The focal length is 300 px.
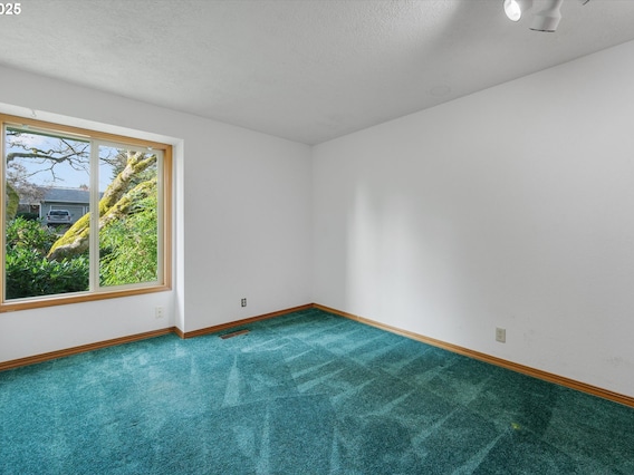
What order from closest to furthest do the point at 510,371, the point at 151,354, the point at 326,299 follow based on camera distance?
the point at 510,371, the point at 151,354, the point at 326,299

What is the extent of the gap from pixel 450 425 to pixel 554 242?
1.69 m

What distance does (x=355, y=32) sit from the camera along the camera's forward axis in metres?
2.05

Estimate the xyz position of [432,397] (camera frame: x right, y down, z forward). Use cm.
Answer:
(87, 120, 222)

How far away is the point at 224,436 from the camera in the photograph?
185cm

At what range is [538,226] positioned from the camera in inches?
98.5

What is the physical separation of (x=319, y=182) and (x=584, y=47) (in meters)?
3.21

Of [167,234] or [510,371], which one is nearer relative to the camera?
[510,371]

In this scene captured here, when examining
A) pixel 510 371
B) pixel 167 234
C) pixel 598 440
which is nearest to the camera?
pixel 598 440

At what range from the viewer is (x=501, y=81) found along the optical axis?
2678mm

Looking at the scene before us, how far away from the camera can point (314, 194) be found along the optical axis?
15.6 feet

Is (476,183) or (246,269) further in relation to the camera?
(246,269)

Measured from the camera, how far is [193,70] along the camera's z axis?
2578 millimetres

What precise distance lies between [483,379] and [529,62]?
8.61ft

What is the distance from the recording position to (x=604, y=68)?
218 centimetres

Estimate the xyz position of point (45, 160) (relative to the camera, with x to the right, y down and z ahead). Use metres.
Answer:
(-2.67, -0.77, 3.06)

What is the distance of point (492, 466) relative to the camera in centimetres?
157

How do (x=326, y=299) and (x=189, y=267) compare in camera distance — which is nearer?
(x=189, y=267)

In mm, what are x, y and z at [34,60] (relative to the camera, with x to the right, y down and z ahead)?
(-2238, -1405, 2464)

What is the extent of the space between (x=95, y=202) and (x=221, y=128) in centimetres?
161

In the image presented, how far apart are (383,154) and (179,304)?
10.2ft

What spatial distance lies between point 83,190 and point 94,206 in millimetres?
198

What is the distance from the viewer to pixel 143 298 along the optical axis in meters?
3.50
